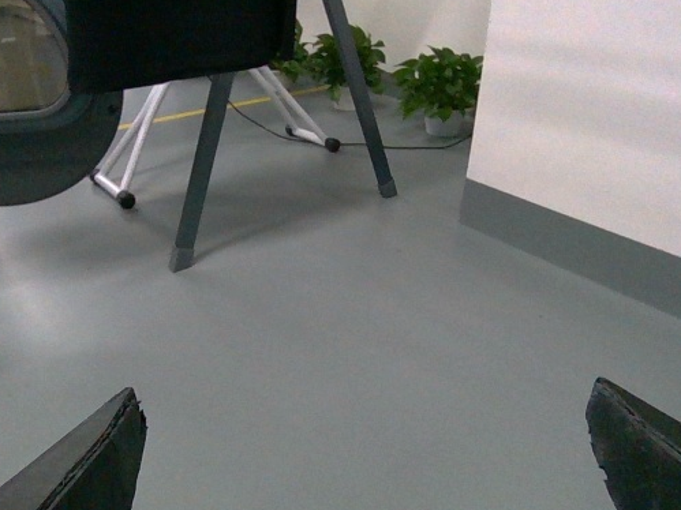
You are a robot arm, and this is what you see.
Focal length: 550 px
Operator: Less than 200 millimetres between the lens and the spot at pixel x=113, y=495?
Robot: yes
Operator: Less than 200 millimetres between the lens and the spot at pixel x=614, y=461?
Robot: yes
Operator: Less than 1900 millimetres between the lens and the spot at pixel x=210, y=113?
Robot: yes
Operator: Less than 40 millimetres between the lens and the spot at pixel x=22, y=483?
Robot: no
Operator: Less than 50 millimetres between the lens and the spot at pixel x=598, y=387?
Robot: no
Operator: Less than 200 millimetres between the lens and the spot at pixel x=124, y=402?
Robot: yes
